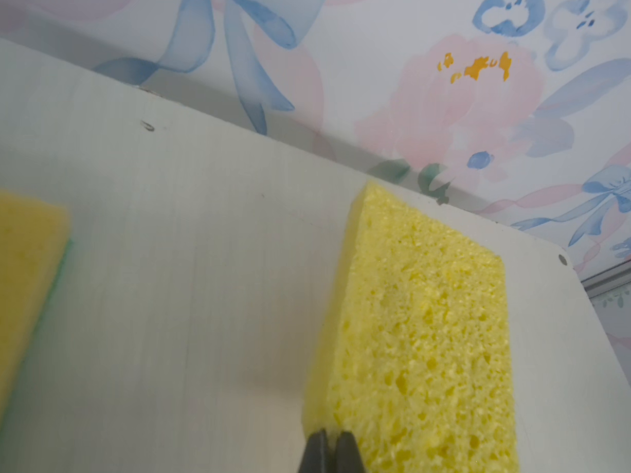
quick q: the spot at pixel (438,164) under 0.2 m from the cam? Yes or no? no
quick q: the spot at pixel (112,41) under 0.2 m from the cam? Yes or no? no
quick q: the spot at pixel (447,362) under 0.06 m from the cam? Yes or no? no
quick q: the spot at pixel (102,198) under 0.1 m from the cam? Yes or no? no
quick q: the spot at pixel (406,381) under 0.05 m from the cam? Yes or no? no
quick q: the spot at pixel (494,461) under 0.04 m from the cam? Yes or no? no
